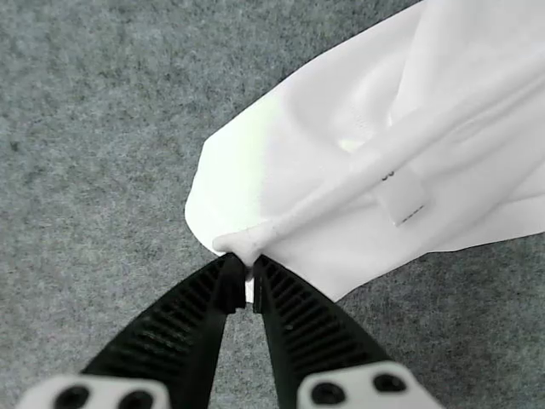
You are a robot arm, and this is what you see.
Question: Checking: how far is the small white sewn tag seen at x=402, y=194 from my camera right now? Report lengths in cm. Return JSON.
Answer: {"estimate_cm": 15.0}

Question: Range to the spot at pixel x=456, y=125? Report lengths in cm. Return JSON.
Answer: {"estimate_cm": 14.3}

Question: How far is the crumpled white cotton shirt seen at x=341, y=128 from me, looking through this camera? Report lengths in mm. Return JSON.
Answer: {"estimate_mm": 151}

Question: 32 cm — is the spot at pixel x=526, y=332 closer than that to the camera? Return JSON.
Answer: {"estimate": true}

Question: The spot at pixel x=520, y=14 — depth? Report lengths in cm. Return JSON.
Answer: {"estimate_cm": 13.9}

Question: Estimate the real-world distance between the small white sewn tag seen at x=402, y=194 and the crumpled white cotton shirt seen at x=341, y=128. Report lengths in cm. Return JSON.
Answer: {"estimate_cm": 3.5}

